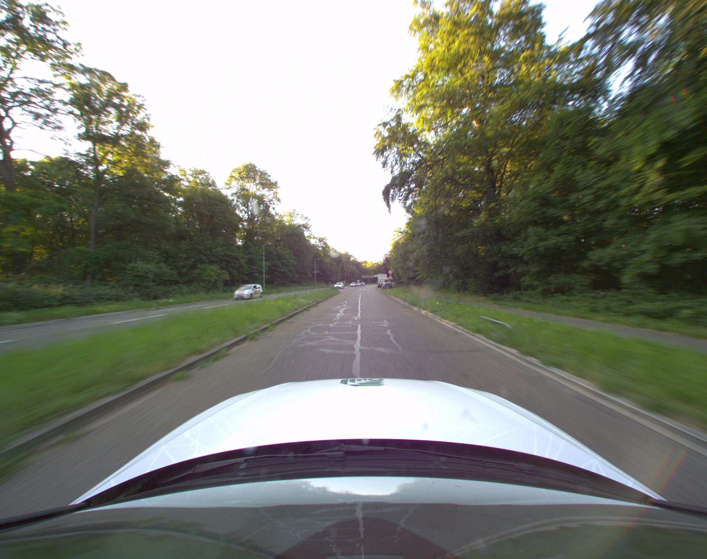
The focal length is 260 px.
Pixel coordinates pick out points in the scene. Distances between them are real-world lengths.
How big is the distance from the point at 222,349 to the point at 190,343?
63 cm

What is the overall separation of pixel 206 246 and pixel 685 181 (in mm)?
38382

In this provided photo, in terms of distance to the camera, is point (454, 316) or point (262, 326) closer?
point (262, 326)

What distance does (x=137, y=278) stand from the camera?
23078 millimetres

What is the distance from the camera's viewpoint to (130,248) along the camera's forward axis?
82.0 feet

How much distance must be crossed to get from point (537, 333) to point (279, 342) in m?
6.08

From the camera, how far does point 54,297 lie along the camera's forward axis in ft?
54.5

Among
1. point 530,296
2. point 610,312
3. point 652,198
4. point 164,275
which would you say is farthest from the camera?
point 164,275

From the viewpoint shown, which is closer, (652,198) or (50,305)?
(652,198)

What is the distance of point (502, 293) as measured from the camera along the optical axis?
1816cm

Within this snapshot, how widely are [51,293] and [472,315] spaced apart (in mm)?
24796

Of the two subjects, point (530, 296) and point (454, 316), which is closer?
point (454, 316)

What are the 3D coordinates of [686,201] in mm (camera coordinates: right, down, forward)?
(11118, -2561, 8975)

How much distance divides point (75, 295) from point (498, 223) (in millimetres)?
27732

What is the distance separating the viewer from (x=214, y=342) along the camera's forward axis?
19.9 feet

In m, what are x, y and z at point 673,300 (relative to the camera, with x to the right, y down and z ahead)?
(9.91, 0.68, 8.31)

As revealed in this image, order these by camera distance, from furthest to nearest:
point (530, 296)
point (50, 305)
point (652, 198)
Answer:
point (50, 305) > point (530, 296) > point (652, 198)

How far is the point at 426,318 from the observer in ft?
35.9

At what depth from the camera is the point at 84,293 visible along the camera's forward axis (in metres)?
19.4

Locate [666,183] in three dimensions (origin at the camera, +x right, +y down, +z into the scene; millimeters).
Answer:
(9829, -2975, 8448)

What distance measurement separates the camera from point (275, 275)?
2132 inches

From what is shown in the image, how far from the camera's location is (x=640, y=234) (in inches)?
375

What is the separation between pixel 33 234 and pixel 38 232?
1.00 m
